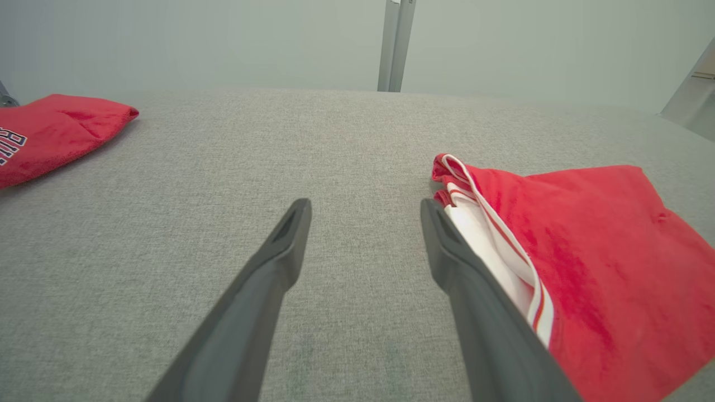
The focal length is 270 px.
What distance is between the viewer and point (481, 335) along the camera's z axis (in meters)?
0.06

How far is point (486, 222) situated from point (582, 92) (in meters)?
0.96

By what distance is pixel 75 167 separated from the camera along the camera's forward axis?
24.0 centimetres

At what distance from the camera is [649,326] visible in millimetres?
148

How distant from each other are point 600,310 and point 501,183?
10.5cm

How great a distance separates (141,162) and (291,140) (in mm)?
140

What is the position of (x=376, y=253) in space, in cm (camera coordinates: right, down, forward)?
(1.5, 4.4, 19.2)

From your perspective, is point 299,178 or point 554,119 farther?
point 554,119

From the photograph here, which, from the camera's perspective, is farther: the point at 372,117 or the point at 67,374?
the point at 372,117

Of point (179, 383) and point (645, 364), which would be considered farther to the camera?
point (645, 364)

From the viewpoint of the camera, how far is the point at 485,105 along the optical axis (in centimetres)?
41.9

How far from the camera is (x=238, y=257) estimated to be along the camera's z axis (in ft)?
0.60

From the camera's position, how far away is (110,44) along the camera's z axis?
623mm

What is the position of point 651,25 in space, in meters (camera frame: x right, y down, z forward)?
(0.844, -0.476, 0.711)

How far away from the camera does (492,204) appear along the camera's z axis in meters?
0.20

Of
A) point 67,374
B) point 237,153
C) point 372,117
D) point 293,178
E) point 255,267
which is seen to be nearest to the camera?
point 255,267

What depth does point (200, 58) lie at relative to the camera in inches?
26.25

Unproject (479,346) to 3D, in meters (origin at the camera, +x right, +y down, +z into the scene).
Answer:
(0.029, 0.036, 0.062)

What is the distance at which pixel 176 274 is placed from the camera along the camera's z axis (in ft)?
0.56

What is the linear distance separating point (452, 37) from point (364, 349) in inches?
30.99

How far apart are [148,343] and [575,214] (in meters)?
0.29

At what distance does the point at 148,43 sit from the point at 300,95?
1.728ft

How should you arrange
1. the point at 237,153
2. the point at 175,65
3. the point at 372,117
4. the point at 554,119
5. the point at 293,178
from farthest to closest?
the point at 175,65, the point at 554,119, the point at 372,117, the point at 237,153, the point at 293,178
